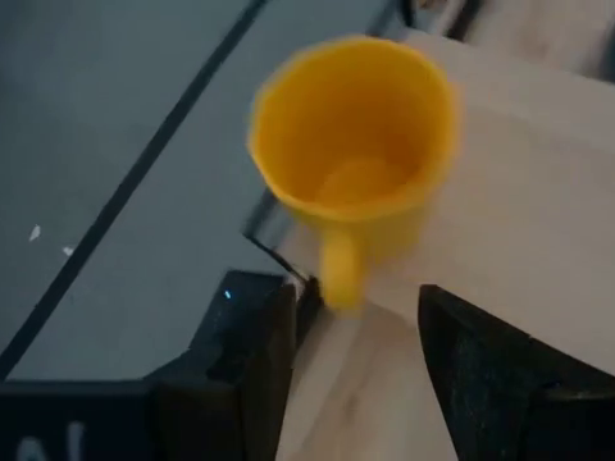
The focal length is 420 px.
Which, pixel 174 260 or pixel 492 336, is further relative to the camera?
pixel 174 260

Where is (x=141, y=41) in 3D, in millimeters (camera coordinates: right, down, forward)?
(-690, -788, 1760)

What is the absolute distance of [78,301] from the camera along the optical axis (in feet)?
4.636

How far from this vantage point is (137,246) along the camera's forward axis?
1.431 m

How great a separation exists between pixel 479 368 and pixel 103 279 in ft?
5.024

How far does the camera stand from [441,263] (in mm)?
235

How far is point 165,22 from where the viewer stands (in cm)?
176.8

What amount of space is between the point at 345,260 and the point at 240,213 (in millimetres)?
1252

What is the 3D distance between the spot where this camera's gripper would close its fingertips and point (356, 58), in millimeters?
123

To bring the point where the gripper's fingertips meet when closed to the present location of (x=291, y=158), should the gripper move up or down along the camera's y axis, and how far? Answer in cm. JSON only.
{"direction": "up", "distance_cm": 5.4}

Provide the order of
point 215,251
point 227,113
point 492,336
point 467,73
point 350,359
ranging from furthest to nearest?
1. point 227,113
2. point 215,251
3. point 350,359
4. point 467,73
5. point 492,336

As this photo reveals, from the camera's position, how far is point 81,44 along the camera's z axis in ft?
6.042

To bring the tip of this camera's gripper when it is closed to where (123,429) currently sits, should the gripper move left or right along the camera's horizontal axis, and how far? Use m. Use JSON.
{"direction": "left", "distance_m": 0.031}

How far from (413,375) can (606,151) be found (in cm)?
22.4

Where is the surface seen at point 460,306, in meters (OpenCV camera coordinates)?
(0.034, 0.017, 0.089)

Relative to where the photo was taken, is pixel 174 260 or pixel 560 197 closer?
pixel 560 197

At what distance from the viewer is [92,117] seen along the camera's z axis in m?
1.677

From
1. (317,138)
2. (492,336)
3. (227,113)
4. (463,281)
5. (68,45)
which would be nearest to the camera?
(492,336)

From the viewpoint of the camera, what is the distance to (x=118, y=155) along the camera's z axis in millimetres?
1583

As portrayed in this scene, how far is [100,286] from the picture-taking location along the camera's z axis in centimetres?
141.5

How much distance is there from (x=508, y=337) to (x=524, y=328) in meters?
0.165

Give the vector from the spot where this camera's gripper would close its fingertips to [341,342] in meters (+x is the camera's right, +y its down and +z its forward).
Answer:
(0.016, 0.082, 0.265)

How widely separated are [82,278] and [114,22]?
1147 mm

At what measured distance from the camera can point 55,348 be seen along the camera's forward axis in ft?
4.510

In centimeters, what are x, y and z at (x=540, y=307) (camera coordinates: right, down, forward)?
(12.5, 4.2, 21.5)

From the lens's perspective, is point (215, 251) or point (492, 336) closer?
point (492, 336)

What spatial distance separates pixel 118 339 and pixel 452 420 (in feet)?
4.698
